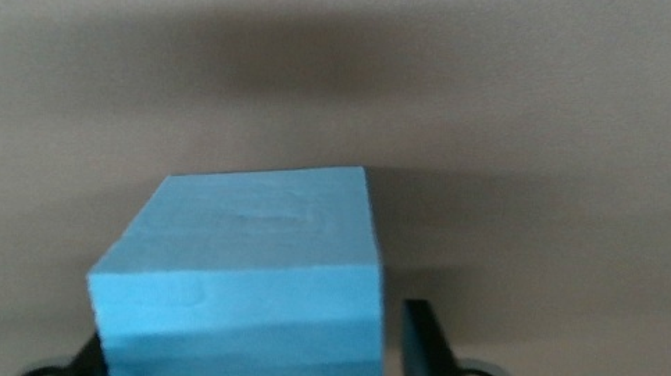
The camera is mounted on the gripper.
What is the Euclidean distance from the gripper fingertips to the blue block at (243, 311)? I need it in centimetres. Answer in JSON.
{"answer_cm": 6.3}
